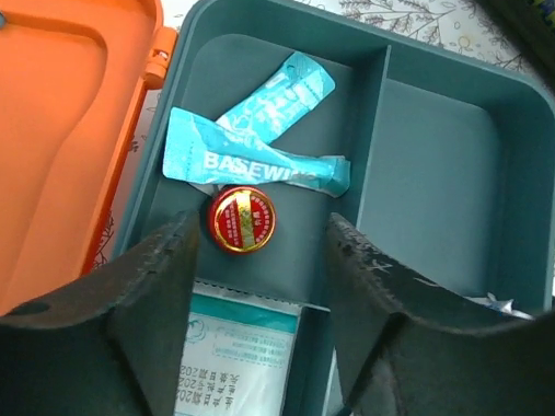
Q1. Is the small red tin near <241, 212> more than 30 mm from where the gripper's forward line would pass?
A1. No.

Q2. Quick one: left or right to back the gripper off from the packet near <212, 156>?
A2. Right.

